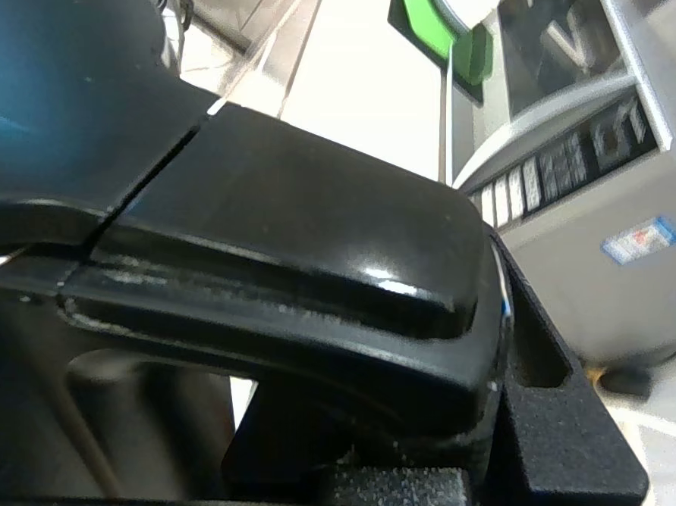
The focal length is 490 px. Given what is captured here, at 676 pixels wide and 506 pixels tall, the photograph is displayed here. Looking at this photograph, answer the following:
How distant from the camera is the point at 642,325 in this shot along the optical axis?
592 millimetres

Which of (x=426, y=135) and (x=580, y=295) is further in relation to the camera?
(x=426, y=135)

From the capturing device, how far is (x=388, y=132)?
0.683 metres

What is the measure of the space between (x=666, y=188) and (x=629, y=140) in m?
0.057

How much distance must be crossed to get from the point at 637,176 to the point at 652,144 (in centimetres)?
2.9

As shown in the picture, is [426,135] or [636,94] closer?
[636,94]

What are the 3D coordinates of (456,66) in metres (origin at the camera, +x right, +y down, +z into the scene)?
(0.204, -0.321, 0.819)

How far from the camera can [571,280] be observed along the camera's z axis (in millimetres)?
535

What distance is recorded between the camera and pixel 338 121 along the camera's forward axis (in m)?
0.628

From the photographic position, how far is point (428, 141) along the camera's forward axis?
73.3cm

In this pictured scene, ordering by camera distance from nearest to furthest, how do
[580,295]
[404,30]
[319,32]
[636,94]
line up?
1. [636,94]
2. [580,295]
3. [319,32]
4. [404,30]

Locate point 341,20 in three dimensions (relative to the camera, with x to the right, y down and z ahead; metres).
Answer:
(0.007, -0.364, 0.755)

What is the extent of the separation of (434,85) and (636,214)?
0.485 m

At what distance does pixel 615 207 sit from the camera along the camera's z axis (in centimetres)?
42.9

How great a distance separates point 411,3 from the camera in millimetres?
882

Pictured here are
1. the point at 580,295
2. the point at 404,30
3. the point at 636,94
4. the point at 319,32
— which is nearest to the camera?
the point at 636,94

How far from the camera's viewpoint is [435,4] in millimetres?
913

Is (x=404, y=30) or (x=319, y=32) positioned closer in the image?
(x=319, y=32)

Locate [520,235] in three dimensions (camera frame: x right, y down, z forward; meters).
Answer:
(0.184, -0.017, 0.479)

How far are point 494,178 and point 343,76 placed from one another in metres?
0.282

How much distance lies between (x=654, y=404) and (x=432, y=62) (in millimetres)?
645

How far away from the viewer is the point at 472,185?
557 millimetres

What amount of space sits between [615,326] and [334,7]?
624 millimetres
